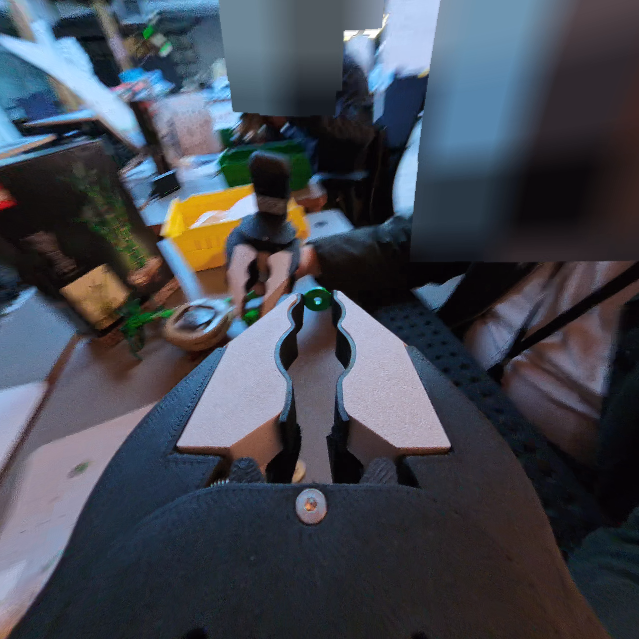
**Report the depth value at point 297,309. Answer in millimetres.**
Roughly 121 millimetres.

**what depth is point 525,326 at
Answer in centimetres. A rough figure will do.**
About 36 centimetres.

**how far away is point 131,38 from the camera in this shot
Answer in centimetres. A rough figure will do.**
Somewhere near 491 centimetres.

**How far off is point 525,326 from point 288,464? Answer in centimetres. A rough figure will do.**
They're about 35 centimetres apart.

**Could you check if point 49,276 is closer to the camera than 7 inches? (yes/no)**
No

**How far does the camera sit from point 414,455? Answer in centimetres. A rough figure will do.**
6 centimetres.

